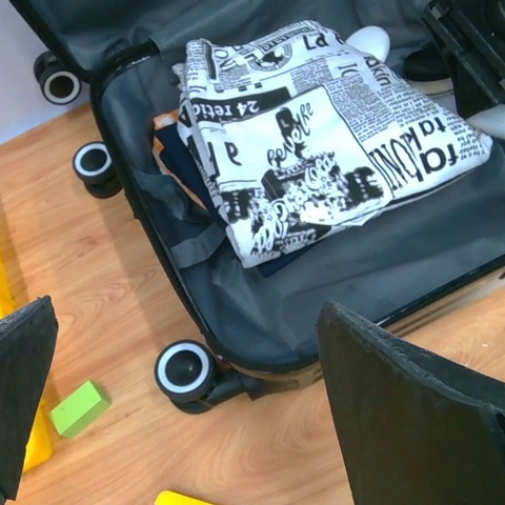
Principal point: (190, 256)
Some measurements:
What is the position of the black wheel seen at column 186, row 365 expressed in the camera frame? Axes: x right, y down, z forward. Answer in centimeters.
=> (-0.3, 9.3, 38.8)
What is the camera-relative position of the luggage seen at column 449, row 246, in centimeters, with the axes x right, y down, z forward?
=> (22.0, -0.8, 38.3)
